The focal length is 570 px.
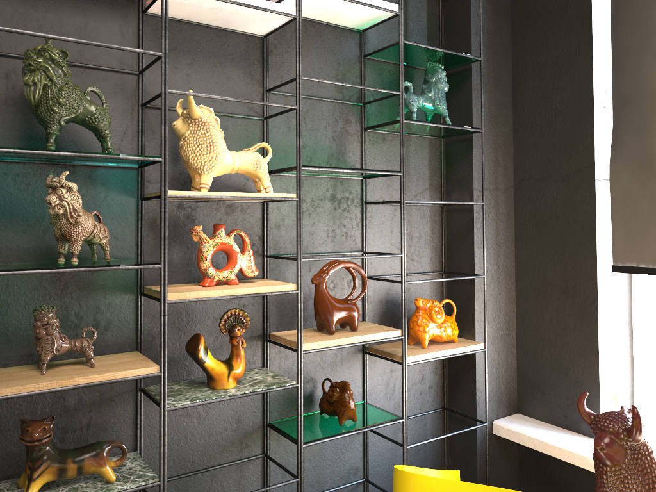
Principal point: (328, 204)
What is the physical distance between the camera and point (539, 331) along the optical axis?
8.98 feet

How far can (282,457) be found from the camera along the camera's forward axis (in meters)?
2.31

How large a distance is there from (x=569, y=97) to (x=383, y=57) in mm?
879

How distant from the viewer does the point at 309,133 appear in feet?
7.94

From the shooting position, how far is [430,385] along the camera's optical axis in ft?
9.08

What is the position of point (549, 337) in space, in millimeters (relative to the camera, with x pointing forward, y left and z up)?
(2692, -1055, -629)

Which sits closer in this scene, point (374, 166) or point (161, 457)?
point (161, 457)

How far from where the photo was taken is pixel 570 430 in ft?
8.52

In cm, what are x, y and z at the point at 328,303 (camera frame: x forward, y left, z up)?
(223, 0, -39)

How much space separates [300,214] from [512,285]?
1.34 m

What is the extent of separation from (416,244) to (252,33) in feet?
4.05

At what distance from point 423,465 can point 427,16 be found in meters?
2.20

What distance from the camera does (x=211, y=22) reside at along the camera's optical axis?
216 centimetres

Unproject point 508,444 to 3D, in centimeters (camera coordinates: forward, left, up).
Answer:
(280, -89, -118)

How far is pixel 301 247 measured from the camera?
6.78 ft

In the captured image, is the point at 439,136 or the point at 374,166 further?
the point at 439,136

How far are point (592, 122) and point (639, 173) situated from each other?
317 mm

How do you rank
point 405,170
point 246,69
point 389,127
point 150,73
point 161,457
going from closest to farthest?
point 161,457 → point 150,73 → point 246,69 → point 389,127 → point 405,170

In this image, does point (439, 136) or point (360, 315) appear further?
point (439, 136)

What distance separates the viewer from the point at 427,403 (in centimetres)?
275

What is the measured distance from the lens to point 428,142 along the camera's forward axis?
110 inches

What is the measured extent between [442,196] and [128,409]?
67.3 inches

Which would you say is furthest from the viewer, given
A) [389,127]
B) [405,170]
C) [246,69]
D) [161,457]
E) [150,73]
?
[405,170]
